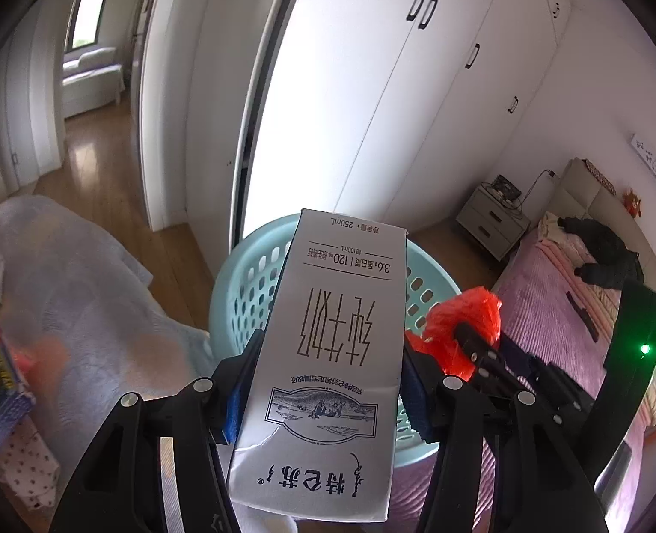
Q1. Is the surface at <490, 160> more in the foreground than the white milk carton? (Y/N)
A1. N

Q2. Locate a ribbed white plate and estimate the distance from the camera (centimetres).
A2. not in this picture

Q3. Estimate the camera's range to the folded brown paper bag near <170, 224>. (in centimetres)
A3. not in the image

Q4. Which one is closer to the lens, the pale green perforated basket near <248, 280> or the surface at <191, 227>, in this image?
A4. the pale green perforated basket near <248, 280>

